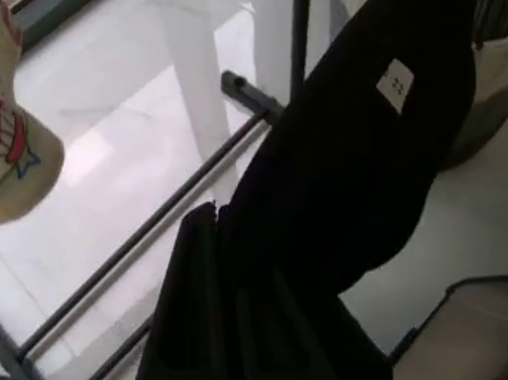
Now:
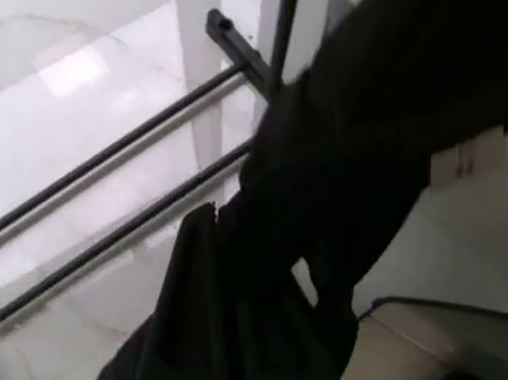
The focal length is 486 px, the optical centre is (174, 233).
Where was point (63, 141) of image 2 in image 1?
[116, 213]
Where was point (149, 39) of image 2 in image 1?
[173, 109]
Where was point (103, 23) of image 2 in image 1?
[129, 104]
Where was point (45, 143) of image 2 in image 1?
[100, 217]
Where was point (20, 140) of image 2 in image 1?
[77, 219]
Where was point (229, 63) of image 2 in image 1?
[250, 113]
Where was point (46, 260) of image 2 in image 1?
[123, 322]
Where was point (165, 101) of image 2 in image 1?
[200, 159]
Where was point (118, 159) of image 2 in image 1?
[168, 218]
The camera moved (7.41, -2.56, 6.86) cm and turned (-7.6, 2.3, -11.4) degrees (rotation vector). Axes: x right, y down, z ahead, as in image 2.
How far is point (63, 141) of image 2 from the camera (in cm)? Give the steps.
Same point in image 1: (116, 213)
Lens distortion: small
With the camera's turn undone = (116, 213) rotated by (7.6, -2.3, 11.4) degrees = (107, 134)
Disparity in x = 107 − 63 = 44 px
Pixels from centre = 107 − 174 = -67 px
Depth = (focal length × move right − pixels from centre × move ahead) / disparity = (486 × 7.41 − (-67) × 6.86) / 44 = (3601.26 − (-459.62)) / 44 = 4060.88 / 44 = 92.3 cm
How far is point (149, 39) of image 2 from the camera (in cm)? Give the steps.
Same point in image 1: (173, 109)
Lens distortion: small
With the camera's turn undone = (173, 109) rotated by (7.6, -2.3, 11.4) degrees = (185, 38)
Disparity in x = 185 − 149 = 36 px
Pixels from centre = 185 − 174 = 11 px
Depth = (focal length × move right − pixels from centre × move ahead) / disparity = (486 × 7.41 − 11 × 6.86) / 36 = (3601.26 − 75.46) / 36 = 3525.8 / 36 = 97.9 cm
